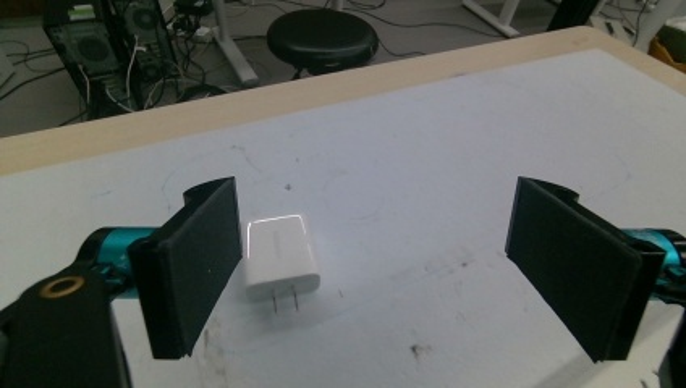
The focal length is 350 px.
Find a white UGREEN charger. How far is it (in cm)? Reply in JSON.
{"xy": [282, 272], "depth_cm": 21.2}
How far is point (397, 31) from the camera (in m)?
1.942
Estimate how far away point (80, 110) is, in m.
1.338
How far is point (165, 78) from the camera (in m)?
1.389
